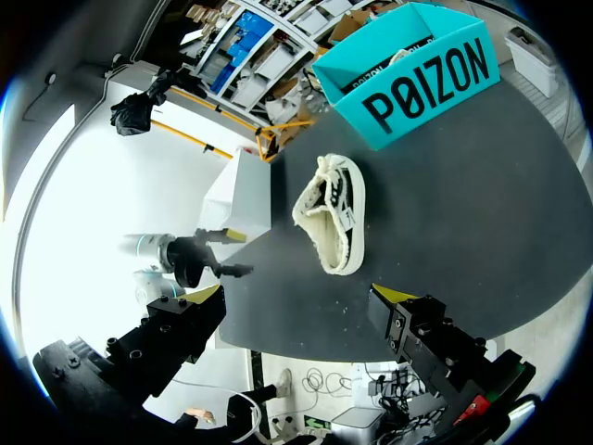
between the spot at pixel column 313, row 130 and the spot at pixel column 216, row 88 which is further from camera Of the spot at pixel column 313, row 130 and the spot at pixel column 216, row 88, the more remote from the camera is the spot at pixel column 216, row 88.
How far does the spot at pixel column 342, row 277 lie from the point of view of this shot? Looking through the camera, the spot at pixel column 342, row 277 is about 367mm away.
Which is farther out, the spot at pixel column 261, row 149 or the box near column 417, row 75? In terms of distance to the camera, between the spot at pixel column 261, row 149 and the box near column 417, row 75 the larger belongs to the spot at pixel column 261, row 149.
